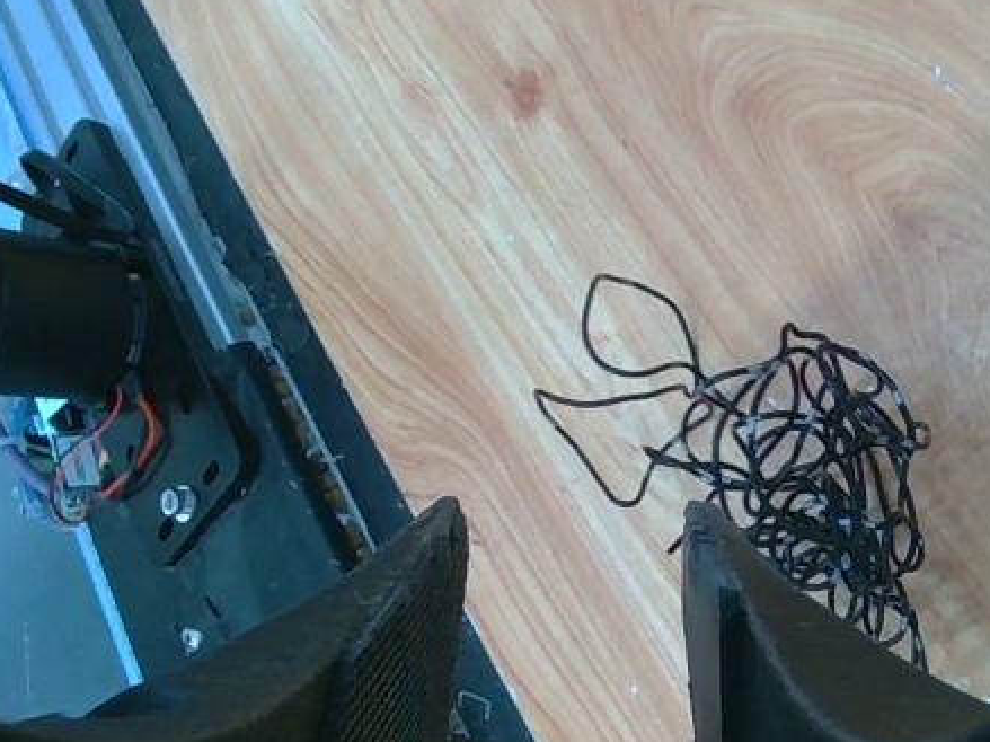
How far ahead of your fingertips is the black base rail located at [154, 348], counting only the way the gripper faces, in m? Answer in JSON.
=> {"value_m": 0.18}
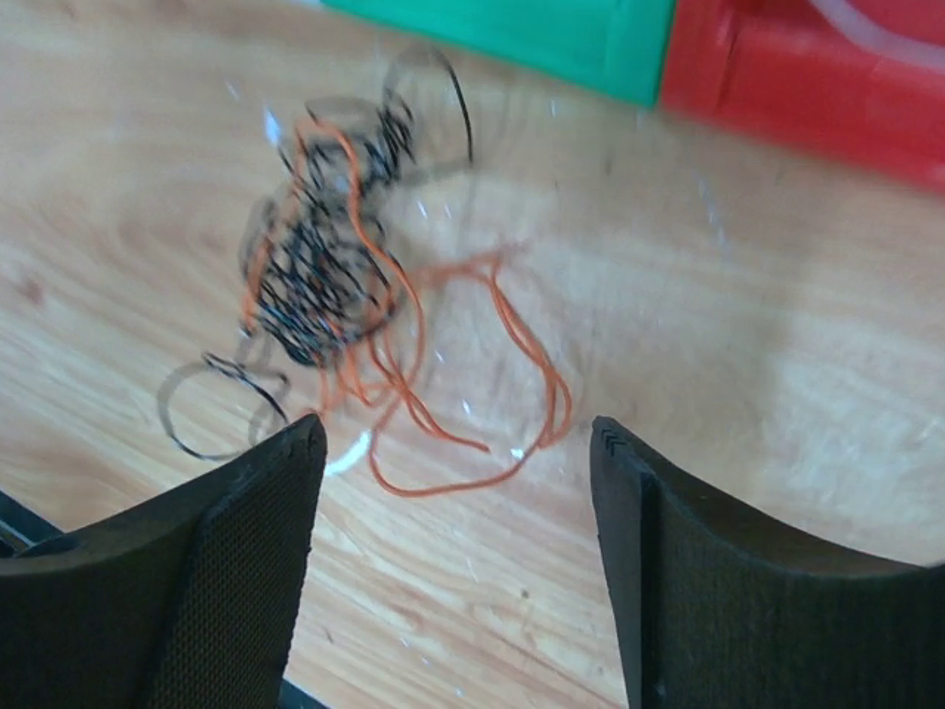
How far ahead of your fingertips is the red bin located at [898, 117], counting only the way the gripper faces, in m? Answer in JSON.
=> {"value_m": 0.05}
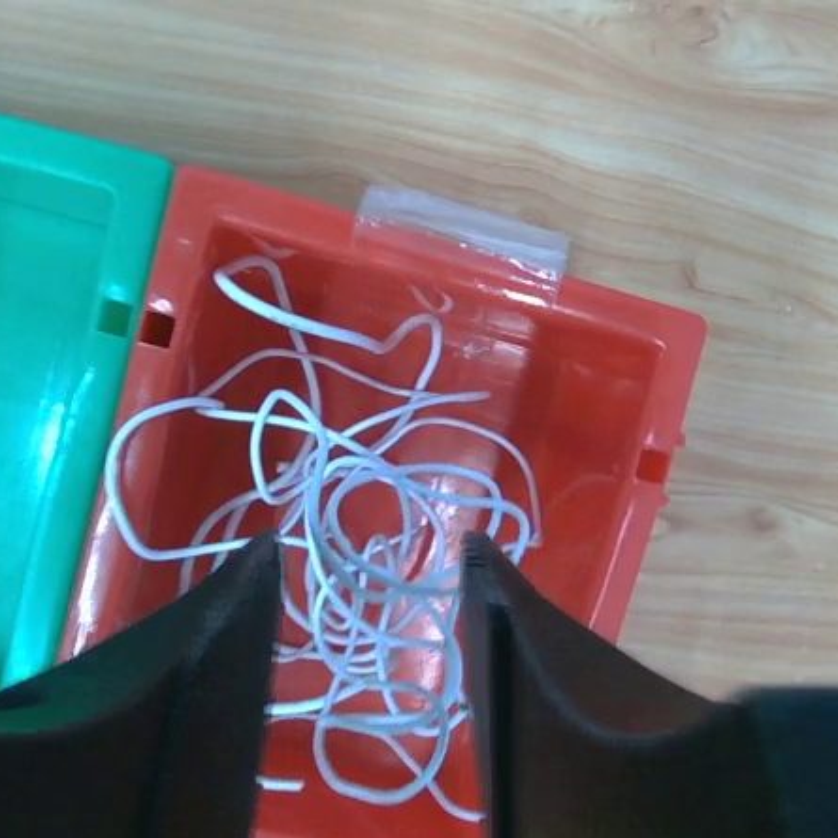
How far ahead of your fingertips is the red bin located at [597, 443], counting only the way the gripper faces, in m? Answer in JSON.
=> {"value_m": 0.05}
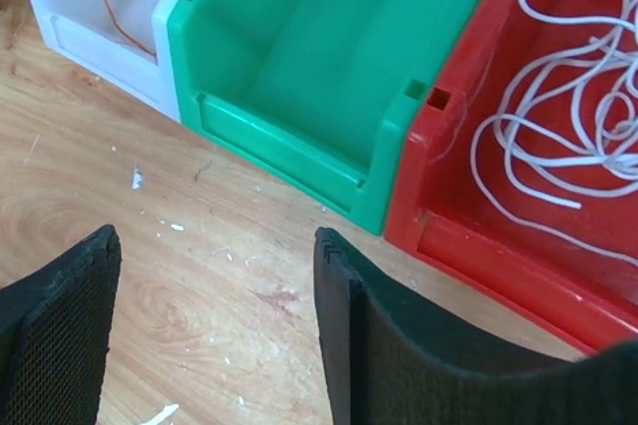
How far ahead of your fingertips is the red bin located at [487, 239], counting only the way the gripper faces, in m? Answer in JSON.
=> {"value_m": 0.04}
